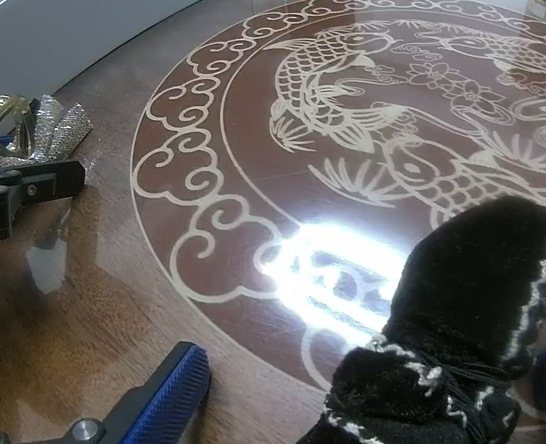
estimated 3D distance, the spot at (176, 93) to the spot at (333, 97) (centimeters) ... 10.5
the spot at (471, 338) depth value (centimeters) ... 7.6
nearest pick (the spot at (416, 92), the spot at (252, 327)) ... spot at (252, 327)
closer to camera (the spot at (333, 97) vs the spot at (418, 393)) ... spot at (418, 393)
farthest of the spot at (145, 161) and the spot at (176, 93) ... spot at (176, 93)
